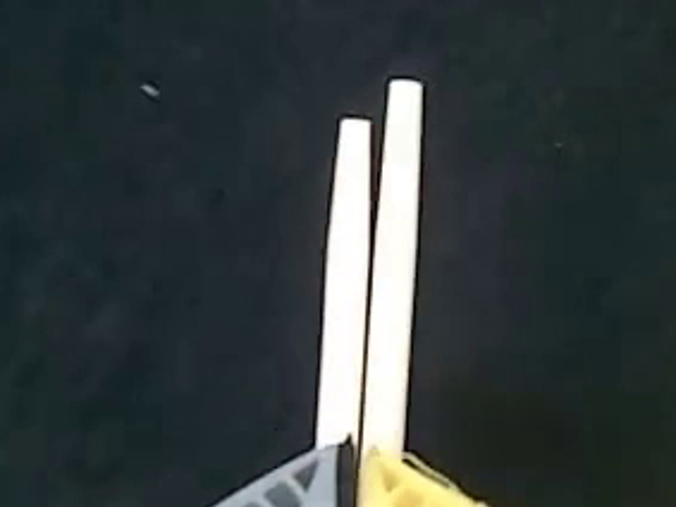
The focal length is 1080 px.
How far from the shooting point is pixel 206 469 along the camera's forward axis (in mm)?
149

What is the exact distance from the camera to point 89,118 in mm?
147

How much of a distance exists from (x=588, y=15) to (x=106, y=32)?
6.4 cm

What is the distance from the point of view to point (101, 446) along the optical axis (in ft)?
0.49

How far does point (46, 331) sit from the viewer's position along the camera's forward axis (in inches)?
5.84

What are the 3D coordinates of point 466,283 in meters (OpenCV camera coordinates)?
(0.018, 0.004, 0.148)

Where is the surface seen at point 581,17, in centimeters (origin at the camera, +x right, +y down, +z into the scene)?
(3.3, -3.2, 14.6)

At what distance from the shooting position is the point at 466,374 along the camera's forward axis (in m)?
0.15

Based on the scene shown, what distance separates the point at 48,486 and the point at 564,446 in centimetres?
7.1

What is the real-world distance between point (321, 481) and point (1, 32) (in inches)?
2.88

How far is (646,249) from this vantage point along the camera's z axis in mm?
148

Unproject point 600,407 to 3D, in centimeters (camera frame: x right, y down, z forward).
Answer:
(3.7, 2.2, 15.0)

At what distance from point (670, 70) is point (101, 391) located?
0.09m

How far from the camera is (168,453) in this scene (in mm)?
149

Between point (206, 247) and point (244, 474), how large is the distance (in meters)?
0.03

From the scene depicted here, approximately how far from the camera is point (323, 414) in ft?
0.49

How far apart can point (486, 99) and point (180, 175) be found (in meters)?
0.04

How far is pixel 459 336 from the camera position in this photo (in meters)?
0.15
